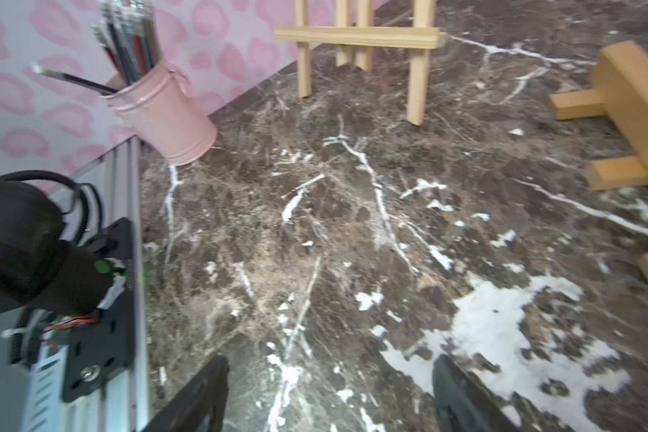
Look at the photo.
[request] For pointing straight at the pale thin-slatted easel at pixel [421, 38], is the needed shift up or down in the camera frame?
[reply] Up.
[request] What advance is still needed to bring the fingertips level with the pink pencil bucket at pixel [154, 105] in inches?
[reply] Approximately 11.6 in.
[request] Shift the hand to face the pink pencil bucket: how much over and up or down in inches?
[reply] 8.8 in left; 2.4 in up.
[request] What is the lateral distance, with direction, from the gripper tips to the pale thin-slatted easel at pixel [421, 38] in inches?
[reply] 3.2 in right.
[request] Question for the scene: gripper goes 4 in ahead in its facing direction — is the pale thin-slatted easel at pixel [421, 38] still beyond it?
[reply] Yes.
